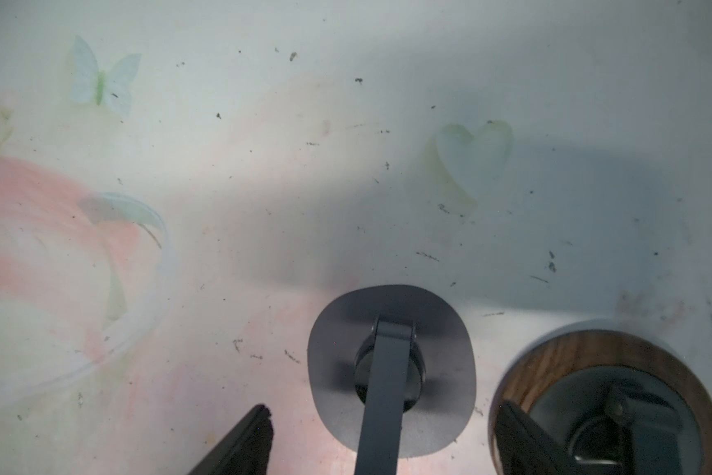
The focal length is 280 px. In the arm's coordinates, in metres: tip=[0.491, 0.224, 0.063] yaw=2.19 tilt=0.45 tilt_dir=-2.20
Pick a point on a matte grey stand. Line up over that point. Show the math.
Matte grey stand: pixel (341, 337)
Going straight down, the gripper lands at: (381, 393)
Error right in the picture ≈ -0.025 m
Error up in the picture ≈ 0.009 m
Picture right, in the arm's axes = (cos(yaw), sin(yaw)) = (cos(2.19), sin(2.19)) = (-0.580, 0.814)
Picture up, in the arm's axes = (-sin(yaw), cos(yaw)) = (-0.814, -0.580)
Move = error right · picture right + error up · picture up = -0.025 · (-0.580, 0.814) + 0.009 · (-0.814, -0.580) = (0.007, -0.026) m
Target = tip + move = (0.491, 0.224) + (0.007, -0.026) = (0.498, 0.198) m
Distance to move = √(0.007² + (-0.026)²) = 0.027 m
Lined up to begin with (within 0.02 m)? 0.027 ≥ 0.02, so no
